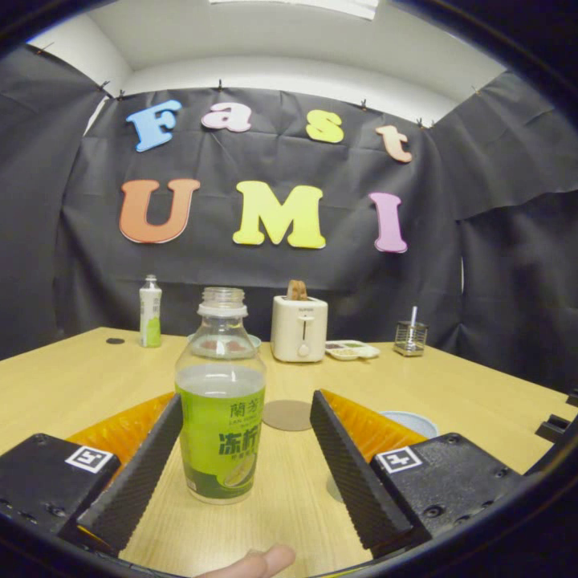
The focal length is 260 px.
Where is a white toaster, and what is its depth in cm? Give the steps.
Pixel: (299, 315)
Edge pixels: (272, 328), (326, 331)
Size in pixels = sqrt((326 - 272)^2 + (331 - 328)^2) = 54 px
Actual size ≈ 13.0 cm
Distance from the camera = focal length * actual size / size in pixels = 260 * 13.0 / 54 = 62.6 cm
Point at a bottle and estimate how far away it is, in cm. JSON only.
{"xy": [221, 368], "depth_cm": 13.5}
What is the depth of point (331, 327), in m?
0.893
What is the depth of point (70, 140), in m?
0.675
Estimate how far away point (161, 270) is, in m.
0.852
